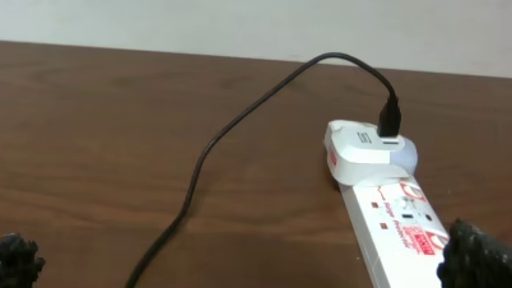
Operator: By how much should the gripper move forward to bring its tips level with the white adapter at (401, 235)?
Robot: 15.8 cm
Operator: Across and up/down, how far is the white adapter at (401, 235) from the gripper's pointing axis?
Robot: Right 12.2 cm, down 12.4 cm
